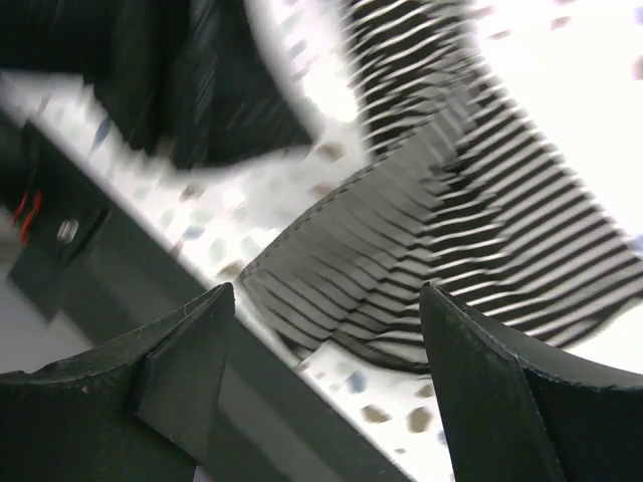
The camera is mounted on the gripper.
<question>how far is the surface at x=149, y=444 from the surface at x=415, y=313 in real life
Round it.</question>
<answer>~22 cm</answer>
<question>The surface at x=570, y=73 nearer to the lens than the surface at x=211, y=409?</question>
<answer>no</answer>
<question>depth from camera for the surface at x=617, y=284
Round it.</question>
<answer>~25 cm</answer>
